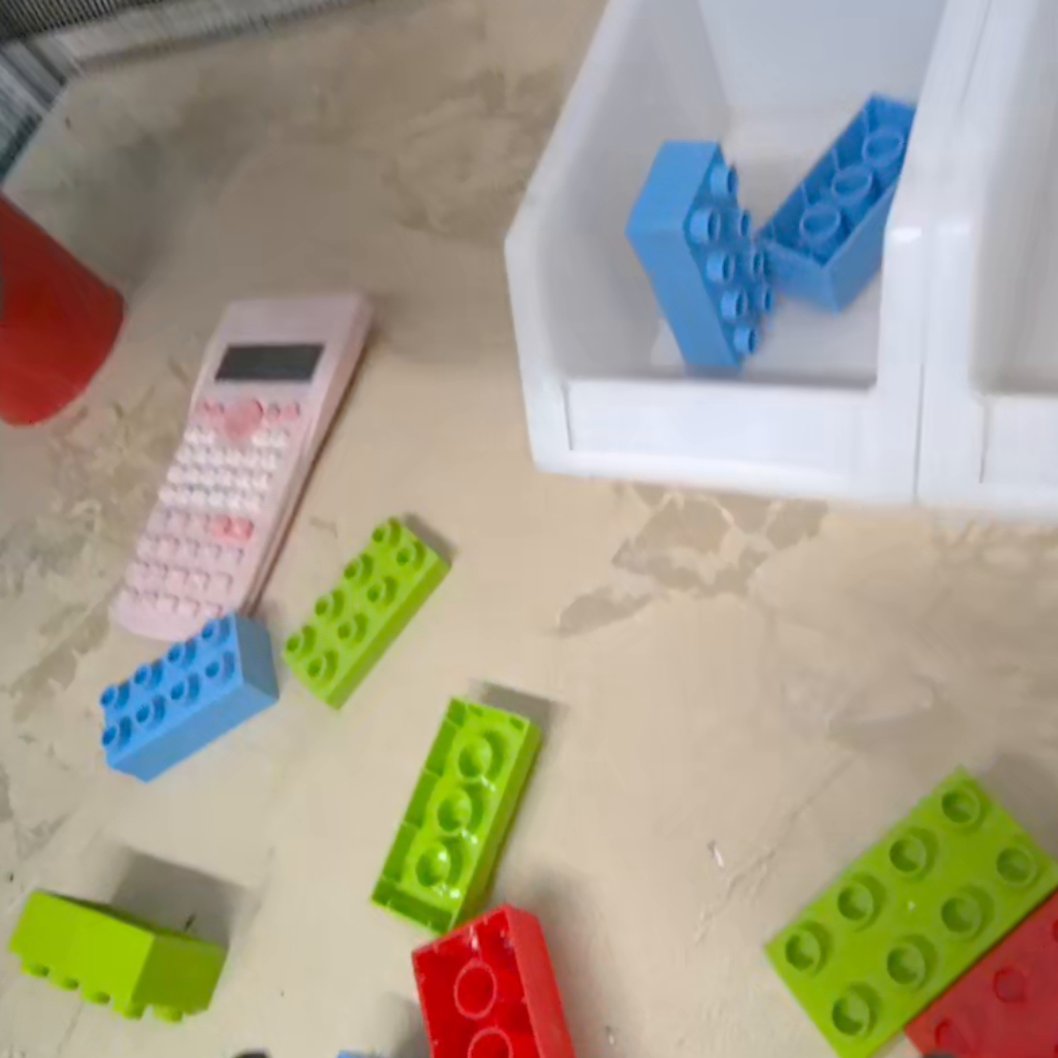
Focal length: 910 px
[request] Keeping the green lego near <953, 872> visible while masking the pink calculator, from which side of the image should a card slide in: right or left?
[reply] Left
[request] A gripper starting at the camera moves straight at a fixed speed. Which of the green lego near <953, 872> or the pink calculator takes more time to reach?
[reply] The pink calculator
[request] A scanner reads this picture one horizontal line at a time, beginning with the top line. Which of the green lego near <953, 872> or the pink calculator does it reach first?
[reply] The pink calculator
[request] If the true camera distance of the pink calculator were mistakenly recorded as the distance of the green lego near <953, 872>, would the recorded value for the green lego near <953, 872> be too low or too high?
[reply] Too high
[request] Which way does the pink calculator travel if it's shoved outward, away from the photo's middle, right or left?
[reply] Left
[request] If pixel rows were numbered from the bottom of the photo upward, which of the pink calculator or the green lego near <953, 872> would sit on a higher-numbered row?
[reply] The pink calculator
